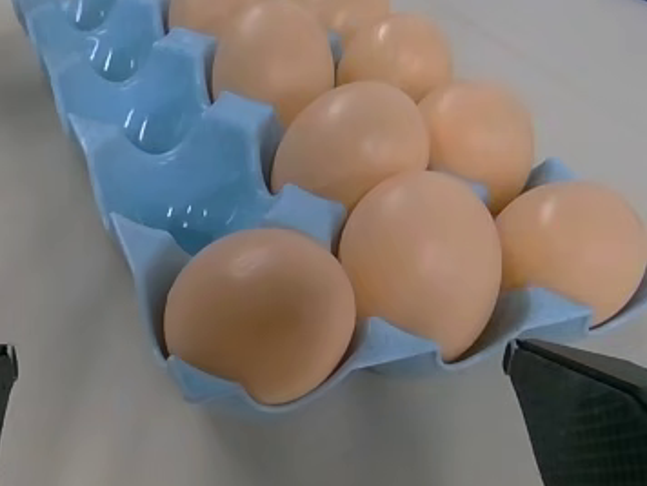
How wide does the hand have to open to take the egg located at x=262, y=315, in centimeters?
3.9 centimeters
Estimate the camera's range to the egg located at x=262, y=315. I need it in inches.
5.8 inches
